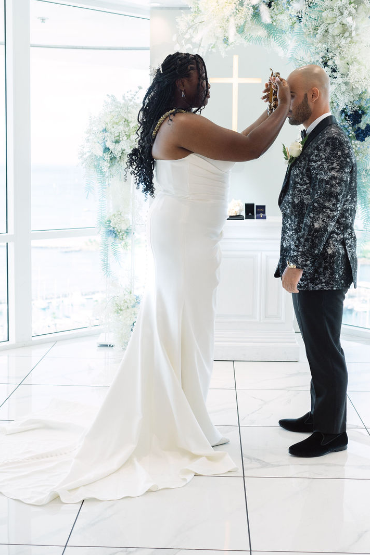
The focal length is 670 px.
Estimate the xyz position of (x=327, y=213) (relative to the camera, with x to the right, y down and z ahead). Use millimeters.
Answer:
(664, -299, 3091)

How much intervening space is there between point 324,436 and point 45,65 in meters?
3.76

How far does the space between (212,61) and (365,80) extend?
132 cm

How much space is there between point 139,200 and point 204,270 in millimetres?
1915

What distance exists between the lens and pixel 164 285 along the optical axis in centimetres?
318

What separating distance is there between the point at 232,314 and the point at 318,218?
6.62ft

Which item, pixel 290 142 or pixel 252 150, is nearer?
pixel 252 150

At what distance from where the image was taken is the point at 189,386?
3.22 meters

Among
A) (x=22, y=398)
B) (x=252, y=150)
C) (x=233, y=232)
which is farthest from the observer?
(x=233, y=232)

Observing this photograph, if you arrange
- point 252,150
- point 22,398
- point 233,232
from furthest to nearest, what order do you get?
1. point 233,232
2. point 22,398
3. point 252,150

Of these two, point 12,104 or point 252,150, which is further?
point 12,104

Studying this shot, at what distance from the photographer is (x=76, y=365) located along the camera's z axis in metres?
4.86

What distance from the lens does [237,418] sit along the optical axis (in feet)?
12.5

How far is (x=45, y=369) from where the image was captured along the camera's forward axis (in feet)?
15.6

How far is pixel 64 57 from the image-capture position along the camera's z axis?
5.51 meters

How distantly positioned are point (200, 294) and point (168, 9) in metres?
3.15

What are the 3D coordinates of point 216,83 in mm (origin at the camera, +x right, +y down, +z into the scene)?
(244, -1519, 5161)

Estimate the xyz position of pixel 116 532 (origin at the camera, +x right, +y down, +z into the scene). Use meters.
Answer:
(-0.26, 0.97, 2.59)

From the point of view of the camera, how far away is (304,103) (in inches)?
128

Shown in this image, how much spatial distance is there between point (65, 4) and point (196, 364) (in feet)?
12.0

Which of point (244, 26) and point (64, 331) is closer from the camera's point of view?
point (244, 26)

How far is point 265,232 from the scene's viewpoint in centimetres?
493

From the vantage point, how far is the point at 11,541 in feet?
8.30
